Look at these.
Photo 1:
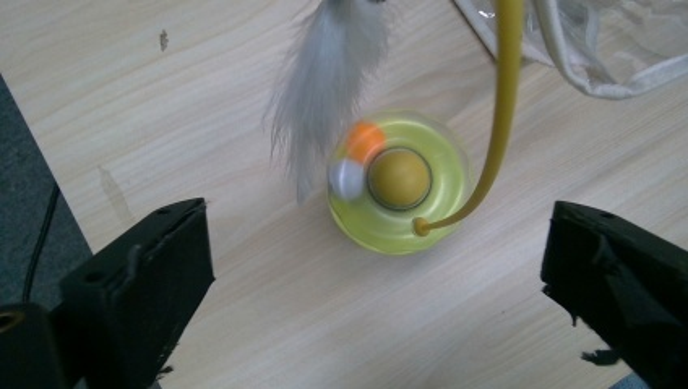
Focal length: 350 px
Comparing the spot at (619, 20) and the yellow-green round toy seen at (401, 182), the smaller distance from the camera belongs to the yellow-green round toy seen at (401, 182).
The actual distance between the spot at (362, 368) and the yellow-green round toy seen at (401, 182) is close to 138 mm.
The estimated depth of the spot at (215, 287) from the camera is 245 mm.
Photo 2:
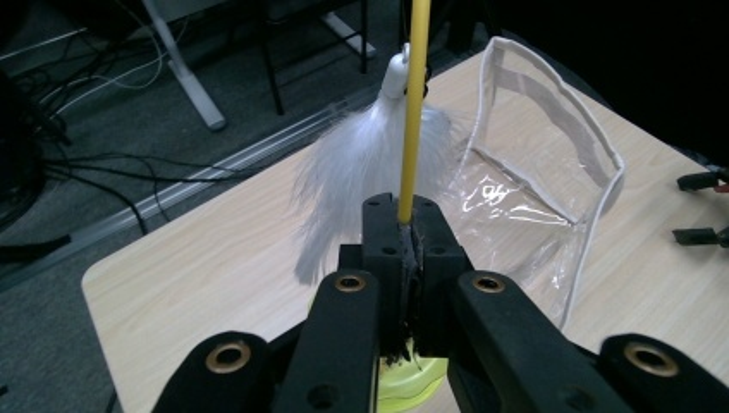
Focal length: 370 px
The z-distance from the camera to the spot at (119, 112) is 1546 mm.
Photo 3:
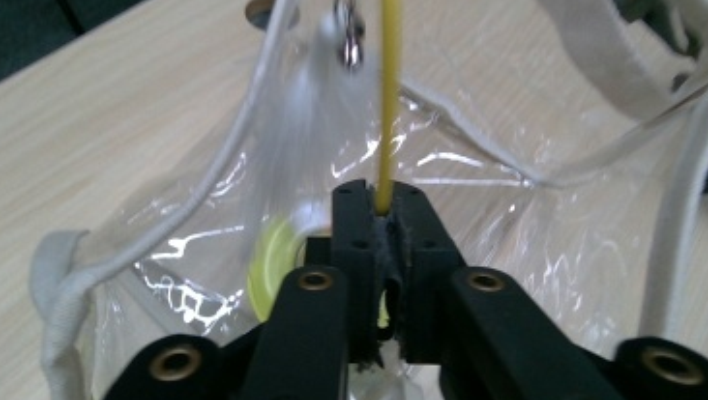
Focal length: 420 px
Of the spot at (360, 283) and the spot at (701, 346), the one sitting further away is the spot at (701, 346).
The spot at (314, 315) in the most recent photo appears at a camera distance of 64 mm.
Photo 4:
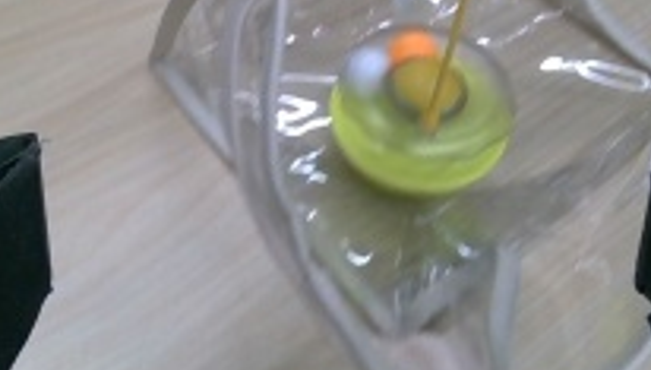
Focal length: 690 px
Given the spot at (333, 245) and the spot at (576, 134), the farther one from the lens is the spot at (576, 134).
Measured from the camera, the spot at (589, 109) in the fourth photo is 401 mm away.
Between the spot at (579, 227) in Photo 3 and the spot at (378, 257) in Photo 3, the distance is 278 mm.
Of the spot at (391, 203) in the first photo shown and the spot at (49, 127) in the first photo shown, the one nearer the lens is the spot at (391, 203) in the first photo shown.
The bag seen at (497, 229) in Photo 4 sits 341 mm from the camera.
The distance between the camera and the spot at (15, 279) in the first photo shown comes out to 830 mm.
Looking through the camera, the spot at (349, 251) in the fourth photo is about 336 mm away.
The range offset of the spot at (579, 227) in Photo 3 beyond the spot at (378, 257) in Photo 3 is 227 mm.
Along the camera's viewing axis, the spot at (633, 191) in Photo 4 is 370 mm out.
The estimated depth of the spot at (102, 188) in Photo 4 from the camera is 341 mm.
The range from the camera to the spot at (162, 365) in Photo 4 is 300 mm.
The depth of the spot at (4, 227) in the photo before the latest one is 260 mm.
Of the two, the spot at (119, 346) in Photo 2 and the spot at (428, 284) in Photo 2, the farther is the spot at (119, 346) in Photo 2.
